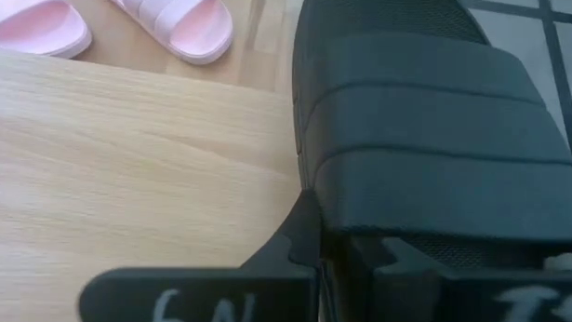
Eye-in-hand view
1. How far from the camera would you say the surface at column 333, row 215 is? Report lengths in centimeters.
Roughly 8.7cm
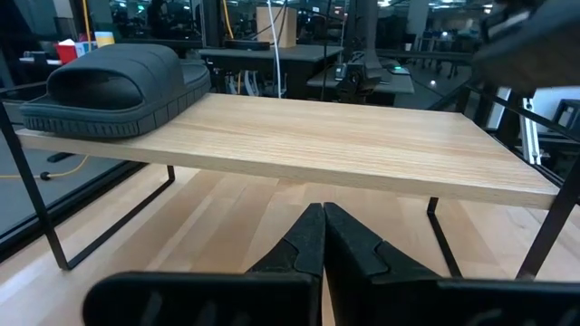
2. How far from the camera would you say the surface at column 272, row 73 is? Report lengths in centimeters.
Roughly 112.7cm
